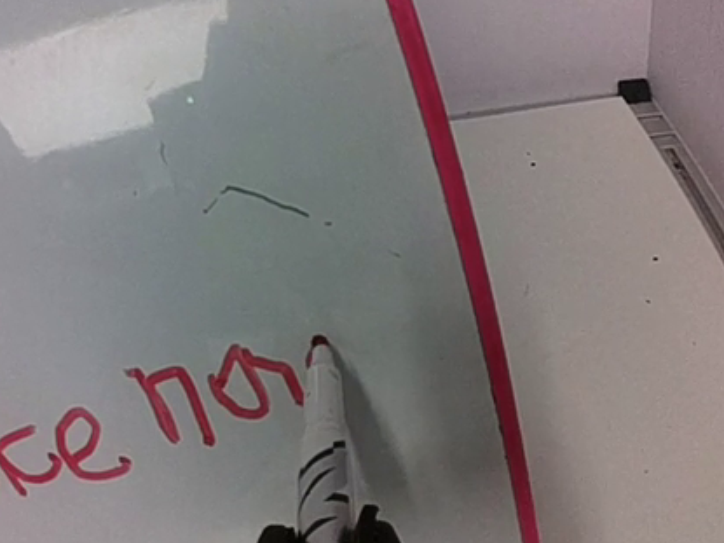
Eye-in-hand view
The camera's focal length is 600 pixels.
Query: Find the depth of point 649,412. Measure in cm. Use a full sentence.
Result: The depth of point 649,412 is 29.7 cm.
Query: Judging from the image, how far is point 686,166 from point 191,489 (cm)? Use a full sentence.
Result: The actual distance between point 686,166 and point 191,489 is close to 43.9 cm.
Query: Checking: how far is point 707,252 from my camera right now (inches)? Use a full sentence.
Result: The distance from the camera to point 707,252 is 14.1 in.
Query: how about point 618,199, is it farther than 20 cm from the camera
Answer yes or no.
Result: Yes.
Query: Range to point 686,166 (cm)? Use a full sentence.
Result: The distance from the camera to point 686,166 is 43.7 cm.
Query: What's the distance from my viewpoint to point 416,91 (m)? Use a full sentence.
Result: Point 416,91 is at a depth of 0.148 m.
